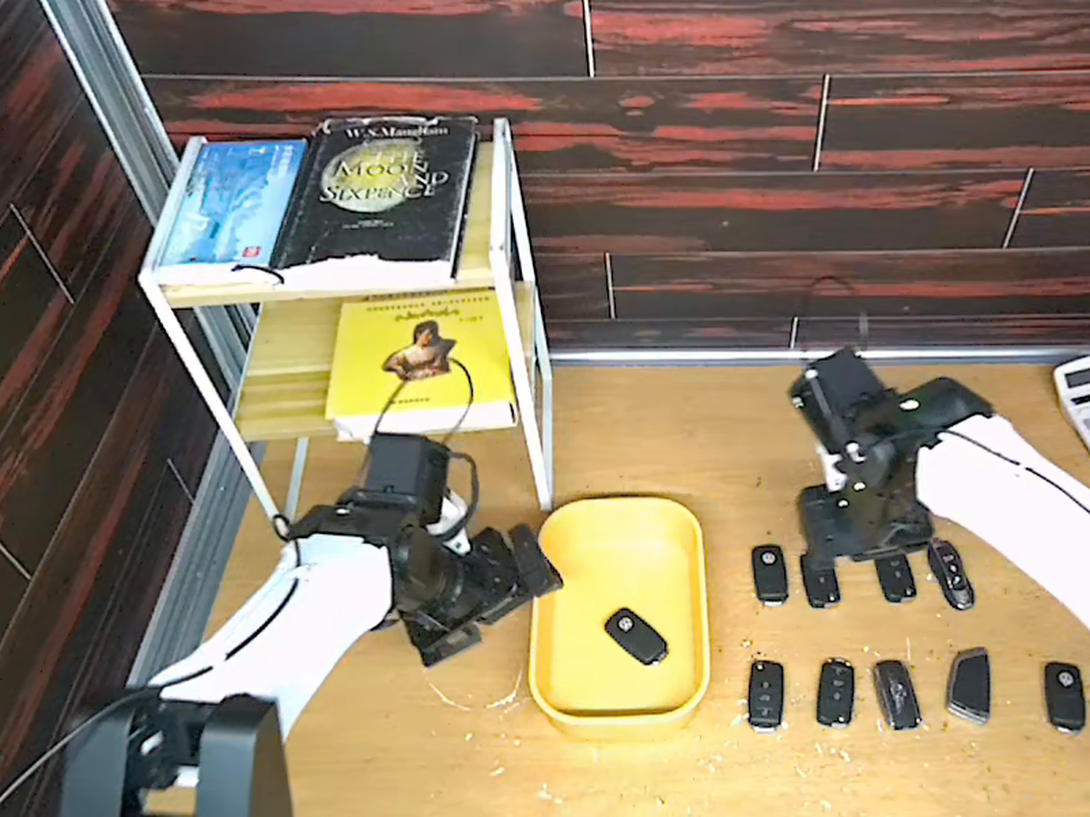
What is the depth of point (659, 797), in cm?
89.3
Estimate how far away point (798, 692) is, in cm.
95.7
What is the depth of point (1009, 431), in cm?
64.9
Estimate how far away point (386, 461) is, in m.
0.741
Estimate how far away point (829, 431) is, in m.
0.747
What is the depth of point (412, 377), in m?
0.952
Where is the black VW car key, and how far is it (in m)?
(634, 632), 0.984 m
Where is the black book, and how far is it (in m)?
(366, 188), 0.880 m
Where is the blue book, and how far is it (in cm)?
(237, 208), 87.0 cm
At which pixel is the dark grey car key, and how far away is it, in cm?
(968, 672), 96.0 cm
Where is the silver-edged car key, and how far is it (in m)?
(899, 704), 0.931 m
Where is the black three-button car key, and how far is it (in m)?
(839, 680), 0.951 m
